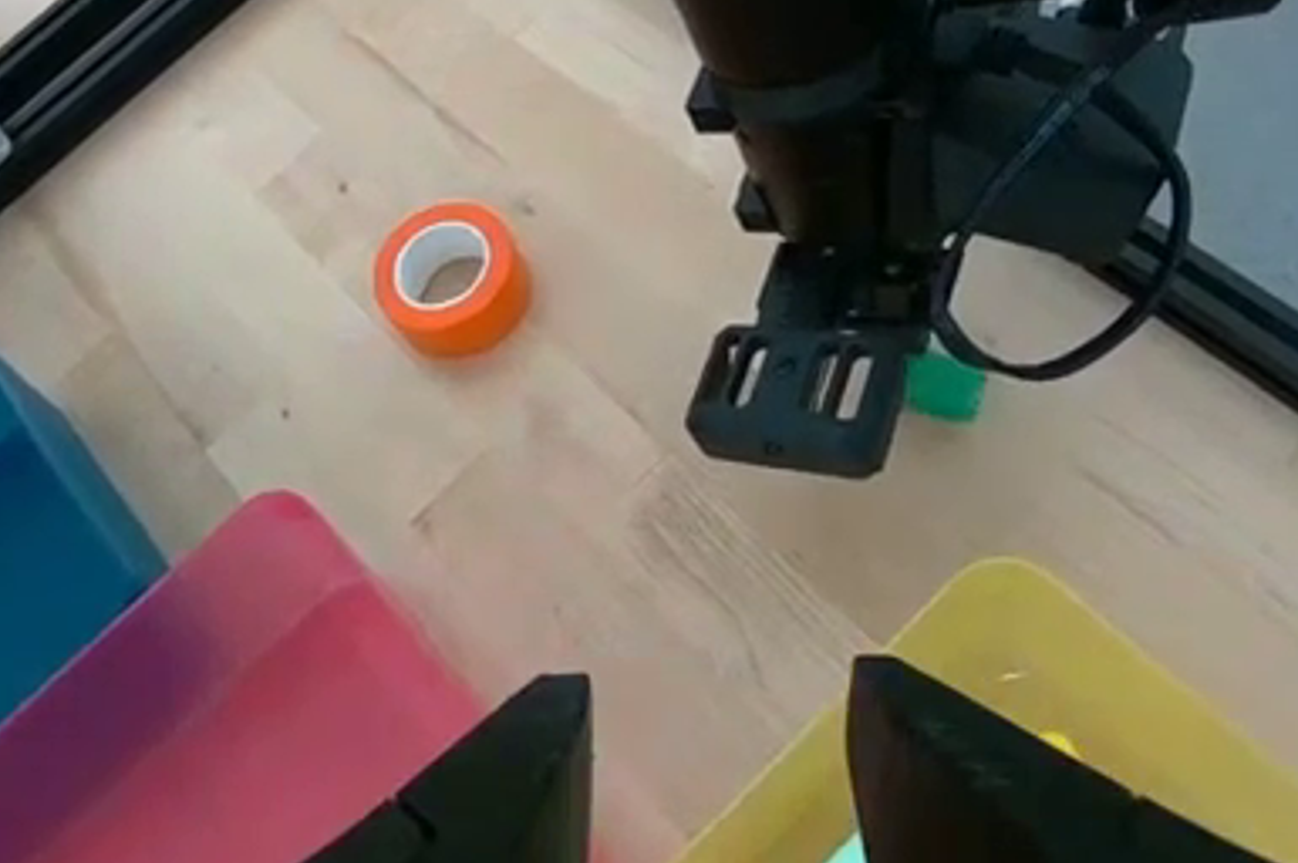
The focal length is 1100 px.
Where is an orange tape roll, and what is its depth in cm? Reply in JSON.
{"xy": [453, 325], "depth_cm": 44.3}
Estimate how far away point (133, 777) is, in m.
0.426
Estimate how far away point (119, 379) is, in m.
0.505
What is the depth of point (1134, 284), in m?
0.392
